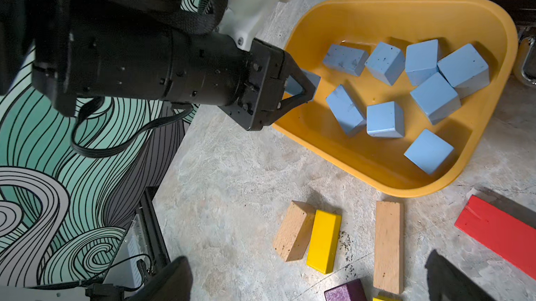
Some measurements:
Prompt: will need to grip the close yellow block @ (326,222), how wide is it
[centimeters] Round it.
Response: Around 3 cm, I'd say.

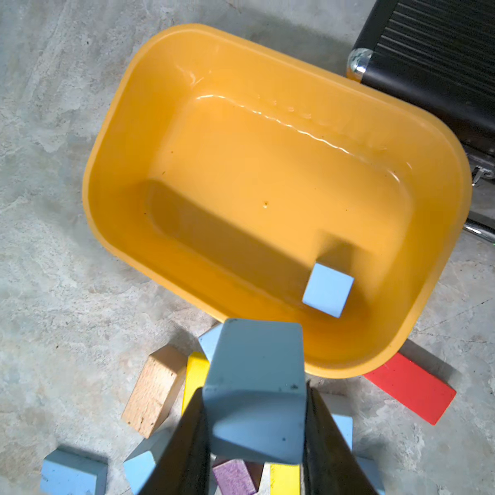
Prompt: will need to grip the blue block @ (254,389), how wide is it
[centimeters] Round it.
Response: Around 3 cm, I'd say.

